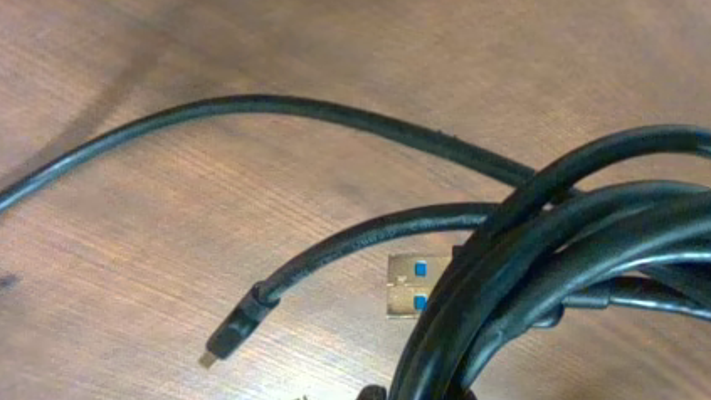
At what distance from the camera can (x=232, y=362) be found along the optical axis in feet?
0.75

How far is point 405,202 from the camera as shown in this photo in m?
0.24

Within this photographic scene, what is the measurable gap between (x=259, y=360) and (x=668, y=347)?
0.741 ft

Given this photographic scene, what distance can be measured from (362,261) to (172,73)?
10.2cm

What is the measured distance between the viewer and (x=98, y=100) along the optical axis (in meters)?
0.20

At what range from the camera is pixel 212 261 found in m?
0.22

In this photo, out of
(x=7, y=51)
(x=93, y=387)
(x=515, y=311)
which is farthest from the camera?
(x=93, y=387)

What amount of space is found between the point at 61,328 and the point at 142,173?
6.4 cm

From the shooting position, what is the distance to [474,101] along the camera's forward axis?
0.776 ft

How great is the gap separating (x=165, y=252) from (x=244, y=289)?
0.107ft

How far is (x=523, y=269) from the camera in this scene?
0.265 ft

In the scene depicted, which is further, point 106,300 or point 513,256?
point 106,300

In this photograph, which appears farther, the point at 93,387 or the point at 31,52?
the point at 93,387

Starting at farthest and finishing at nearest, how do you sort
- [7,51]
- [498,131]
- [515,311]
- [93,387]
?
[498,131], [93,387], [7,51], [515,311]

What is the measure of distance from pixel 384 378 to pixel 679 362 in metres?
0.18

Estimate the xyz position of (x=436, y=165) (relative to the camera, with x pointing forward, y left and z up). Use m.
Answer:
(0.236, -0.036, 0.015)

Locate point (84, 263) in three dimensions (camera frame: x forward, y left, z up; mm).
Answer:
(209, 96, -23)

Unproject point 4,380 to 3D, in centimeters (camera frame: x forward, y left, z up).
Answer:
(20.9, 12.4, -6.5)

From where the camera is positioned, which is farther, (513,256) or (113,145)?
(113,145)

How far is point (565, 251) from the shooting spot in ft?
0.26

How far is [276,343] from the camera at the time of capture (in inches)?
9.11

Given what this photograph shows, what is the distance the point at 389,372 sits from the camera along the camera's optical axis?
0.807ft

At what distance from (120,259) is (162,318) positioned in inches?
1.08
